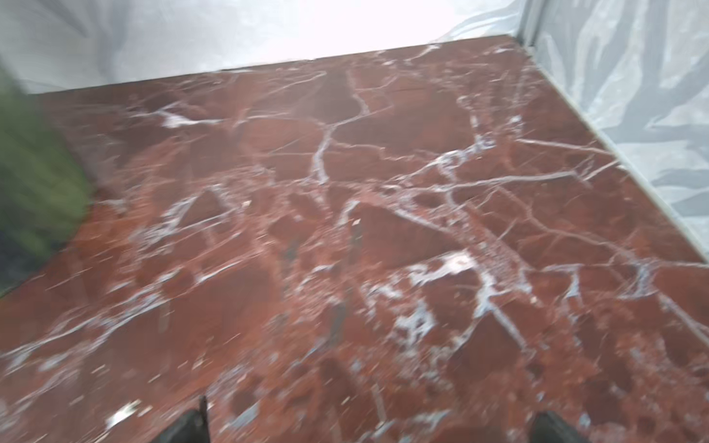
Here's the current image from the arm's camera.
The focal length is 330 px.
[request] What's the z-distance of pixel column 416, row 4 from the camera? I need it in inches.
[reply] The depth is 18.0 inches.
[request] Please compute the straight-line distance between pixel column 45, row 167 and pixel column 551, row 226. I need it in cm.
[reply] That's roughly 40.5 centimeters.
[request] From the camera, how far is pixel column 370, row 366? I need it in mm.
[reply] Depth: 203 millimeters.
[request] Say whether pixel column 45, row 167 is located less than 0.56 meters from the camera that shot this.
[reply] Yes.
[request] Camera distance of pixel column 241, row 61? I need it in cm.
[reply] Maybe 48.7 centimeters.
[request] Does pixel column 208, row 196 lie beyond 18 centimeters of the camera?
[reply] Yes.
